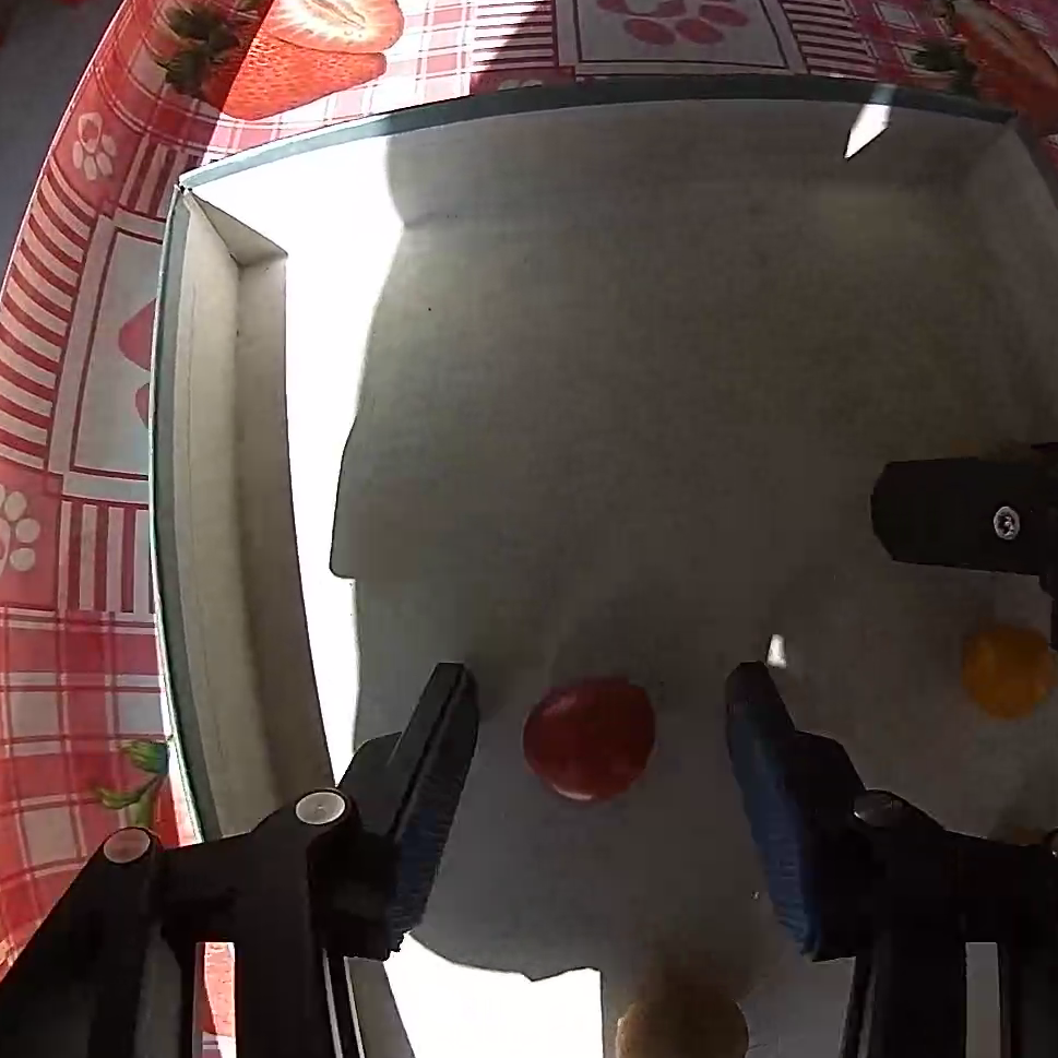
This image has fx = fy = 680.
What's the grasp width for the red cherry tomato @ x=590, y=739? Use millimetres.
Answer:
Somewhere near 24 mm.
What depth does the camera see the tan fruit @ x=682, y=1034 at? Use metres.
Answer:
The depth is 0.099 m.
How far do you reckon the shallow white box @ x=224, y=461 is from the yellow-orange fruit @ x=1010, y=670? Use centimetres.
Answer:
approx 17.2 cm
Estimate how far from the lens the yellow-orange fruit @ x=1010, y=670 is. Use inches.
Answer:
Approximately 4.7 in.
